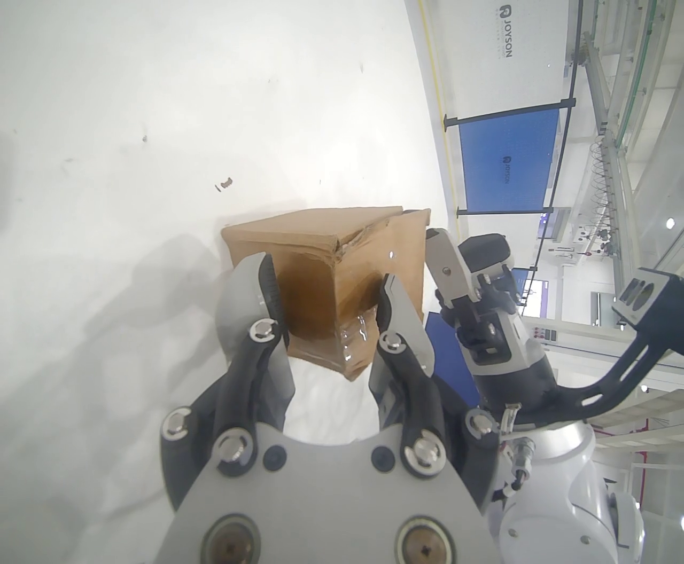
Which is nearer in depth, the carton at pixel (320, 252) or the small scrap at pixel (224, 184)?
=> Going with the carton.
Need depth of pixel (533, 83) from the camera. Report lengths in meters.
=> Roughly 2.107 meters.
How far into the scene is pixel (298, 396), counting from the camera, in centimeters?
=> Pixel (298, 396) sits about 22.5 centimeters away.
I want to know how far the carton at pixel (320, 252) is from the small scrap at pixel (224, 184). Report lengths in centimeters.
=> ~8.2 centimeters
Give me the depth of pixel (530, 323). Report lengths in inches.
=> Estimated at 199.6 inches.
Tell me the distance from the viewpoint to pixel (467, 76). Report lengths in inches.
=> 91.3 inches or so.
